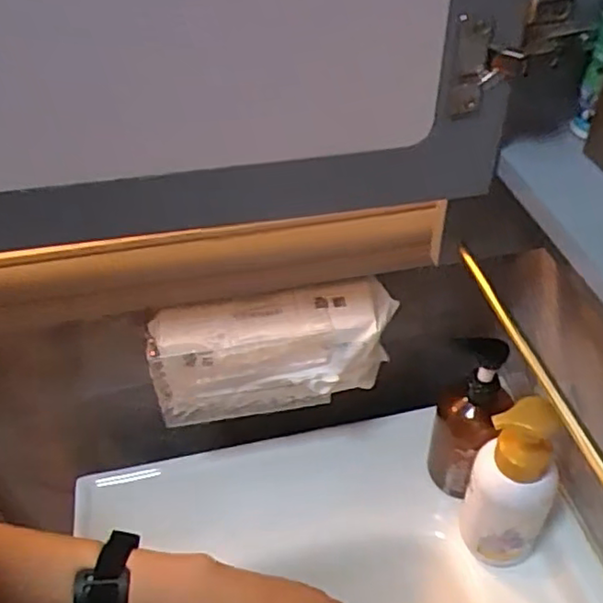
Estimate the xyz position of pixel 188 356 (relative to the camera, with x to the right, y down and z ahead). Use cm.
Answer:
(-10.2, 4.9, 56.1)

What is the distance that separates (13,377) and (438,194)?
0.490 m

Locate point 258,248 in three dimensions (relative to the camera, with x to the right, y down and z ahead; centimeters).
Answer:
(-3.9, -4.8, 56.9)

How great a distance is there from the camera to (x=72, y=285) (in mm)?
565

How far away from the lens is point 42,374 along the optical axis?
0.681 meters

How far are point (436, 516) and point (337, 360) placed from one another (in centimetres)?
21.7

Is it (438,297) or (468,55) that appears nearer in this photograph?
(468,55)

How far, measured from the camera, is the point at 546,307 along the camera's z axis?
587mm

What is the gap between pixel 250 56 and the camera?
305 mm

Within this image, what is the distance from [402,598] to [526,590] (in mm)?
126

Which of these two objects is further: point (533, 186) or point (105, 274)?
point (105, 274)

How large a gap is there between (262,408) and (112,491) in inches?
8.30

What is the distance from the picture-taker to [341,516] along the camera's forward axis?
67.8cm

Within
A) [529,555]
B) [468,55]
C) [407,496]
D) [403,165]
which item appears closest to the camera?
[468,55]

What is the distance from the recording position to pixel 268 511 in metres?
0.689

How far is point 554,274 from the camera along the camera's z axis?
56.8 cm

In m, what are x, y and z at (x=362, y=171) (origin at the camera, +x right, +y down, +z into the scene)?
(0.043, -0.091, 0.433)

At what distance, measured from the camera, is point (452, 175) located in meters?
0.442

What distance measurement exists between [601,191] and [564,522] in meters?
0.358

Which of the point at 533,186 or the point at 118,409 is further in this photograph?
the point at 118,409

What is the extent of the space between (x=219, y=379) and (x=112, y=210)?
0.718ft

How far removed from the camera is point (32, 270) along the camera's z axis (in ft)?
1.802

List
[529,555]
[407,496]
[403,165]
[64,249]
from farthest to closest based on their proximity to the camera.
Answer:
[407,496] → [529,555] → [64,249] → [403,165]
